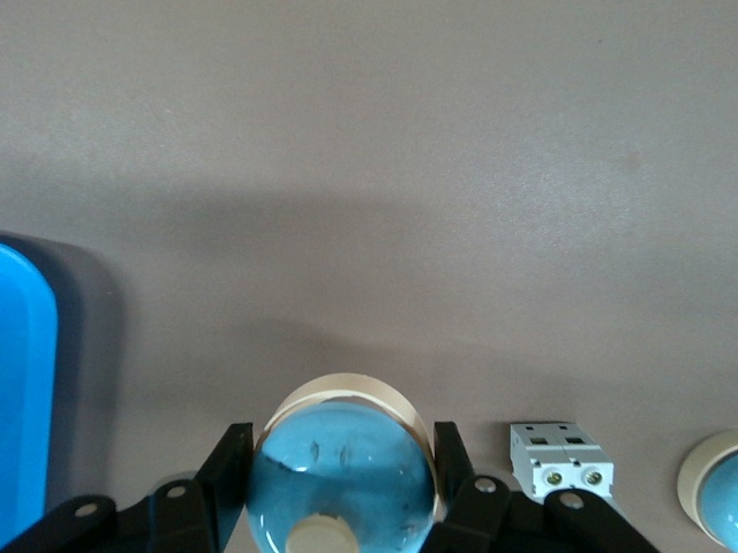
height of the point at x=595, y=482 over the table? 4.2 centimetres
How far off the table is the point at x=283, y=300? 0.0 centimetres
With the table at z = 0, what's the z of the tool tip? 8.1 centimetres
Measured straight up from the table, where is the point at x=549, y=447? 2.8 centimetres
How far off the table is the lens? 23.2 centimetres
